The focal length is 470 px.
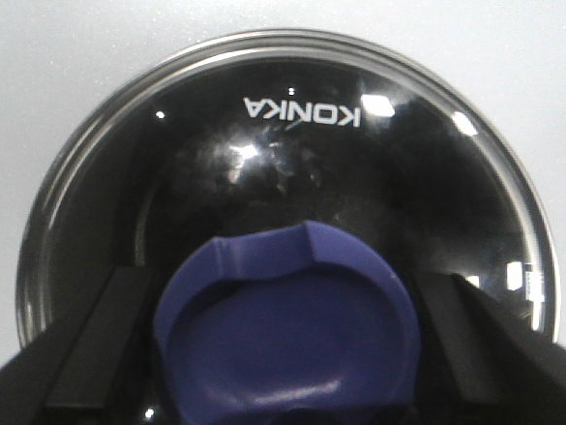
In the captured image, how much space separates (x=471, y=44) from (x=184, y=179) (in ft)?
0.545

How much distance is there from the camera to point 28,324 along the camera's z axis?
0.501ft

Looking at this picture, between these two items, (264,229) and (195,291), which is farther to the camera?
(264,229)

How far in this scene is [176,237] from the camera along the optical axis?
151 millimetres

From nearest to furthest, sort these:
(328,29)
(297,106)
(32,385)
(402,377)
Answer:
1. (32,385)
2. (402,377)
3. (297,106)
4. (328,29)

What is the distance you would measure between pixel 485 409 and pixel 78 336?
0.070 meters

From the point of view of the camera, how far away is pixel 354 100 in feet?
0.479

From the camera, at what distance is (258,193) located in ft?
0.484

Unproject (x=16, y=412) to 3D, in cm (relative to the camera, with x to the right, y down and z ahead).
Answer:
(-3.8, 2.8, 6.9)

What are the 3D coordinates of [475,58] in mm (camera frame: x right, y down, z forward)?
(95, -76, 234)

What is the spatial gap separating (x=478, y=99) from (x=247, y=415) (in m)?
0.198

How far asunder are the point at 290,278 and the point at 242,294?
11mm

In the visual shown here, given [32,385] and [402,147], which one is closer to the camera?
[32,385]

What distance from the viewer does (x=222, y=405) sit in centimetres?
9.8

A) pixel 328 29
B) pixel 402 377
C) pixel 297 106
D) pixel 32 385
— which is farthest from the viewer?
pixel 328 29

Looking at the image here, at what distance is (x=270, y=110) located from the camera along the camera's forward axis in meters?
0.146

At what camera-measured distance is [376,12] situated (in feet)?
0.761

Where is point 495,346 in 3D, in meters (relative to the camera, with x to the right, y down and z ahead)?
(0.038, 0.024, 0.087)

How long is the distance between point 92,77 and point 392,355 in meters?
0.207

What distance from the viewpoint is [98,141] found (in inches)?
6.04

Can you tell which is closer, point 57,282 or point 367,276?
point 367,276

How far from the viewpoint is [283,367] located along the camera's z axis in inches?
3.93

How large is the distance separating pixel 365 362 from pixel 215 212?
7.0cm
